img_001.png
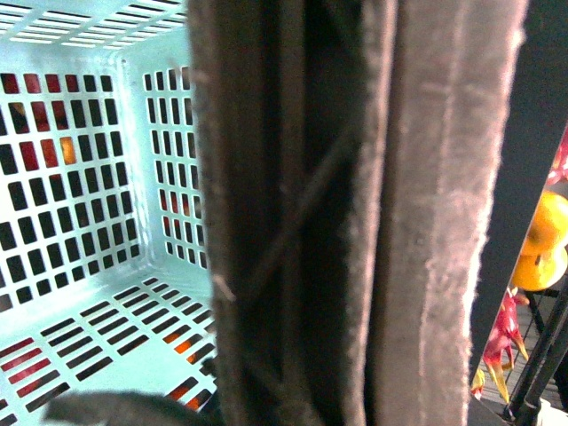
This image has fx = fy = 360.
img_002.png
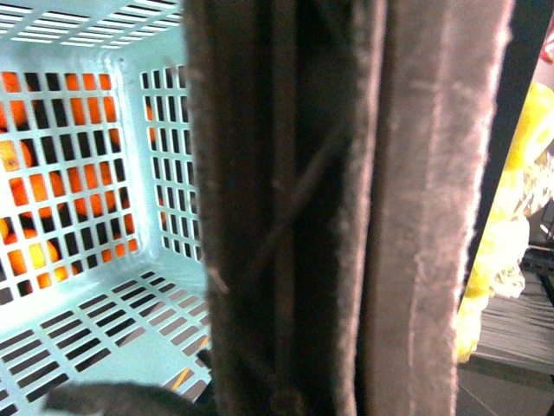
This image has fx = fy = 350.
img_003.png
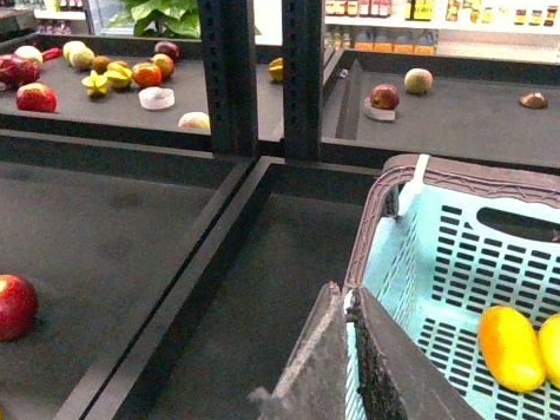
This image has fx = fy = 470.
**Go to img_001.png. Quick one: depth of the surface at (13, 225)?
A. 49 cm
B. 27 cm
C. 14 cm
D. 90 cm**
B

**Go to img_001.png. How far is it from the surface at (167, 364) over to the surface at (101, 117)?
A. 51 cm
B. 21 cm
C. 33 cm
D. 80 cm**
B

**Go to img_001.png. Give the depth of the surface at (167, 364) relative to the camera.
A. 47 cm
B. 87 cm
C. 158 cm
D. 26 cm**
D

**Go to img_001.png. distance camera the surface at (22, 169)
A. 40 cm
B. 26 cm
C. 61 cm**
B

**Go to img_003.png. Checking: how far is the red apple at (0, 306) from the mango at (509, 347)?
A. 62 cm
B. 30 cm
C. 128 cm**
A

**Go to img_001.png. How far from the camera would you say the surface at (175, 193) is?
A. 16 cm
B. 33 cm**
B

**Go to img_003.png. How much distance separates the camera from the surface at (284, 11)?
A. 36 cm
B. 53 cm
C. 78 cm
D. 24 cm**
C

